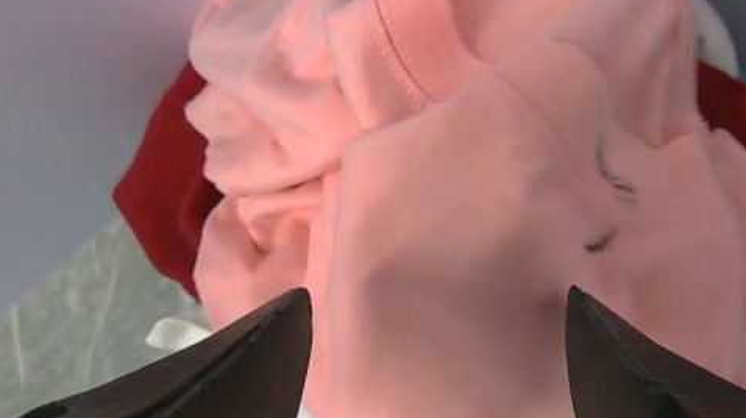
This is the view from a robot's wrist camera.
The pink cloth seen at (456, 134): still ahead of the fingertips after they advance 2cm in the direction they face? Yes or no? Yes
